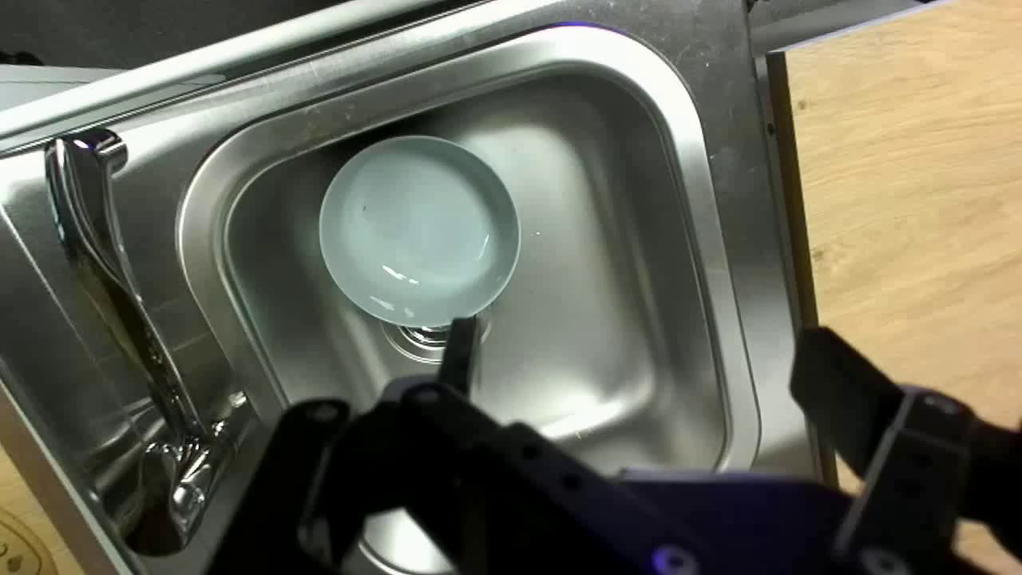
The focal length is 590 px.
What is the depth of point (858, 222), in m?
0.514
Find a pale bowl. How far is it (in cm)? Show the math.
Location: (418, 232)
Edge pixels: (319, 232), (520, 232)
Size in pixels = 520 − 319 = 201 px
True size ≈ 18.3 cm
Depth = focal length × true size ÷ size in pixels = 590 × 18.3 ÷ 201 = 53.7 cm
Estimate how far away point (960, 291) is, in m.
0.549
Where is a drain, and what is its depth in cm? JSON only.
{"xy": [414, 348], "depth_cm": 61.3}
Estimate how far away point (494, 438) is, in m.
0.094
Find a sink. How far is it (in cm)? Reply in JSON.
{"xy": [576, 375], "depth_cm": 64.1}
